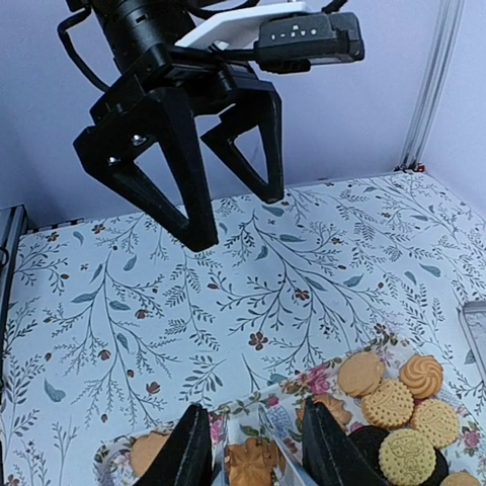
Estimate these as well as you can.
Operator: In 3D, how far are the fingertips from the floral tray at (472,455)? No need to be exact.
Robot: 10 inches.
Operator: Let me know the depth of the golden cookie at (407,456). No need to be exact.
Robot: Its depth is about 8 inches.
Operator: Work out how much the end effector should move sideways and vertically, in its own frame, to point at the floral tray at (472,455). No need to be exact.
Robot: Aligning the claw with the floral tray at (472,455) in gripper coordinates takes 7 inches to the right and 7 inches down.
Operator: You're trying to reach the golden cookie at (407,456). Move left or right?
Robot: From what I can see, right.
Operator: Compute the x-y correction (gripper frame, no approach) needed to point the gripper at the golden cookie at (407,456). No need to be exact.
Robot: The gripper should go 4 inches to the right and 6 inches down.
